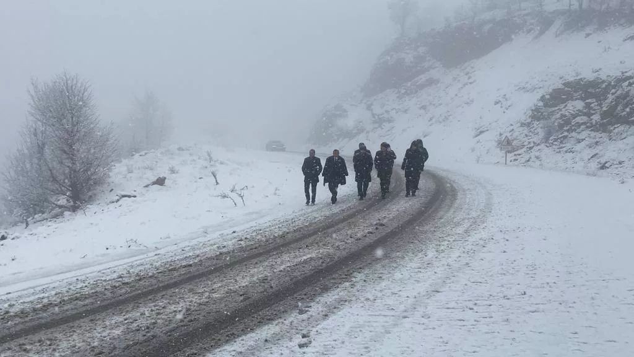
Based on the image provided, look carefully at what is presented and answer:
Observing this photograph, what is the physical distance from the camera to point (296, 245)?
266 inches

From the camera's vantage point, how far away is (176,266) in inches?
237

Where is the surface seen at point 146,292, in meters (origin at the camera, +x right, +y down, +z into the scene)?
(-2.42, 1.62, 4.88)

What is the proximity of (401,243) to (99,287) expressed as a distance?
503cm

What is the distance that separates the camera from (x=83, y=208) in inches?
530

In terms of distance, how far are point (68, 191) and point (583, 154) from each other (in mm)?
25672

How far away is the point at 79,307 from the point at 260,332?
276 centimetres

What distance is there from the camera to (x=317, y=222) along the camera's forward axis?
344 inches

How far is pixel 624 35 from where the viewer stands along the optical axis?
28.7 metres

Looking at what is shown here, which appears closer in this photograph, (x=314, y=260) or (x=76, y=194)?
(x=314, y=260)

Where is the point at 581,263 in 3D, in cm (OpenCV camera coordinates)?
(370, 119, 481)

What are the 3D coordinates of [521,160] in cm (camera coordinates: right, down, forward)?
(1315, -113, 2214)

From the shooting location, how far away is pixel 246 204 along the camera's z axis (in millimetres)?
11922

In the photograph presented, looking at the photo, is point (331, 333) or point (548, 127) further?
point (548, 127)

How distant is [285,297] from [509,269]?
3.09m

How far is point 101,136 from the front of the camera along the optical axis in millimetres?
15219

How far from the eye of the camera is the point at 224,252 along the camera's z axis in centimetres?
663

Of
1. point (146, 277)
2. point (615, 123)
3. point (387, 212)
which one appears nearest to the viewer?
point (146, 277)

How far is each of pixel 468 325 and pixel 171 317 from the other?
10.7ft

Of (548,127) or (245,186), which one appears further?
(548,127)

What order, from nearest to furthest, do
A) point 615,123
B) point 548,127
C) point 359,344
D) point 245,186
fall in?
point 359,344
point 245,186
point 615,123
point 548,127

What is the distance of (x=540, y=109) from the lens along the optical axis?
2542cm

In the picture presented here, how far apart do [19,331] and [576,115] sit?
27429 millimetres
